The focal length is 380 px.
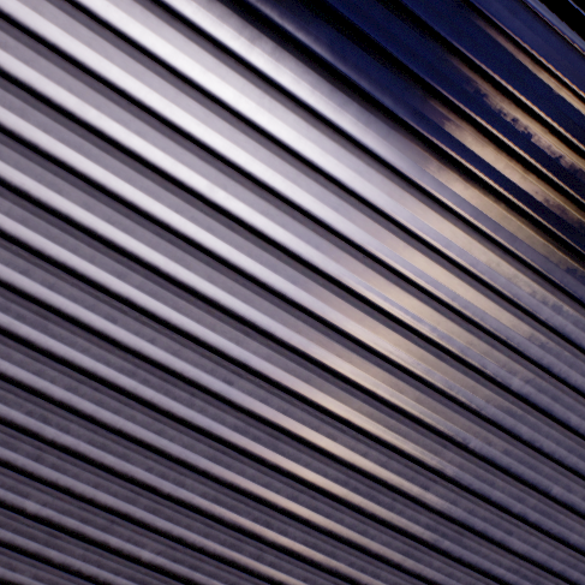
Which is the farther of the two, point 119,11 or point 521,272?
point 521,272

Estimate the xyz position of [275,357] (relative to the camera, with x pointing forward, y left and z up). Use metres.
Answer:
(1.31, 0.06, -0.23)

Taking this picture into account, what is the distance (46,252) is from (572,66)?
1798 mm

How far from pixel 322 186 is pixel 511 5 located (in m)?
0.83

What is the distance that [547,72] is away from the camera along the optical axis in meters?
1.27

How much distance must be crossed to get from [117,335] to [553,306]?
152cm

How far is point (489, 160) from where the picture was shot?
128 cm

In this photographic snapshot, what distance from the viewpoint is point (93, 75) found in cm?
121

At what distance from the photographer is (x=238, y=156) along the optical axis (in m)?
1.25

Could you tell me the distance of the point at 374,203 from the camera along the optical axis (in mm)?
1279

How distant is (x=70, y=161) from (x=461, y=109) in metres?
1.23

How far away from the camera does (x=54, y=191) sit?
1235 millimetres

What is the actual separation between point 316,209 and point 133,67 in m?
0.67

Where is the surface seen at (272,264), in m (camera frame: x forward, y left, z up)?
(1.28, 0.06, 0.09)

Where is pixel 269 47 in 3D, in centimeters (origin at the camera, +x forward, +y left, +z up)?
(123, 6, 73)

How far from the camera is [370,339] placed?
4.33 ft

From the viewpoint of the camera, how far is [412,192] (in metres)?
1.28

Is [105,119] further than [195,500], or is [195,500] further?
[195,500]

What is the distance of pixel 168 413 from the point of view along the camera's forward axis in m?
1.31

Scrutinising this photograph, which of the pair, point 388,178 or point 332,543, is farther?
point 332,543

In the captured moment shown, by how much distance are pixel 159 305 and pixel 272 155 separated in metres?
0.60
